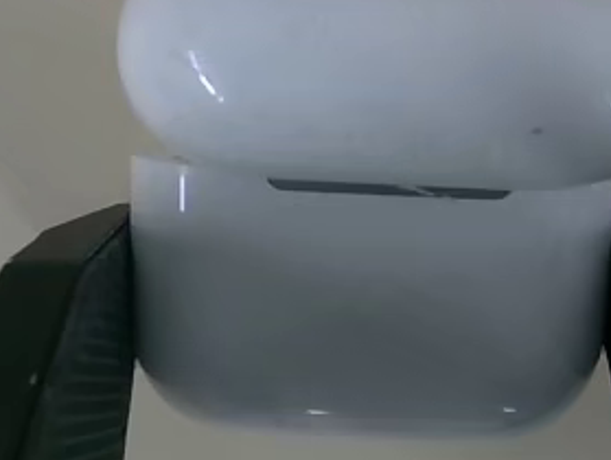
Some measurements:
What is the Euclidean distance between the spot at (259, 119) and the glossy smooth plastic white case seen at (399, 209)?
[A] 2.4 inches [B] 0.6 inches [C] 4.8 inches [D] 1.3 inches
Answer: [B]
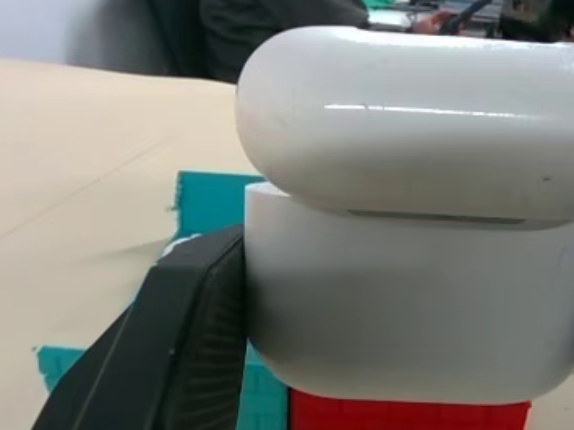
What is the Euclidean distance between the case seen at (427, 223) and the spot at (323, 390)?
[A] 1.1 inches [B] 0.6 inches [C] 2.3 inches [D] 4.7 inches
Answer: [A]
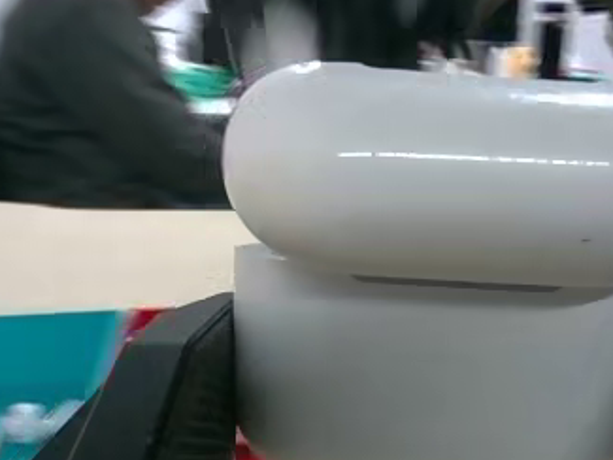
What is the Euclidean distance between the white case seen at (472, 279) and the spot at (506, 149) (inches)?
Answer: 0.6 inches
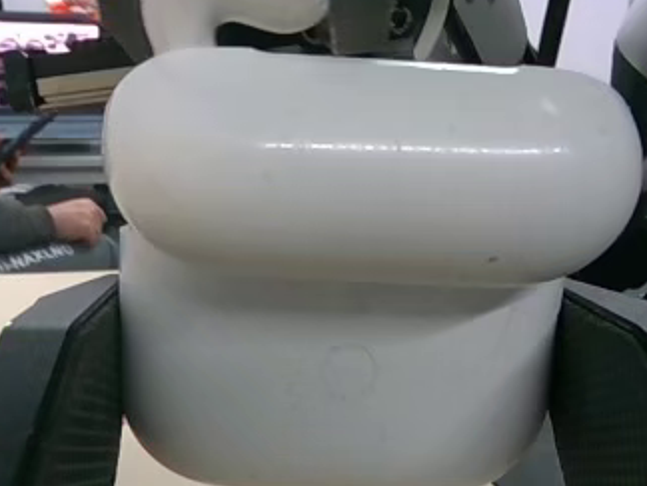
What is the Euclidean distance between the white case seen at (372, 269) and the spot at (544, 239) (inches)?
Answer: 0.7 inches
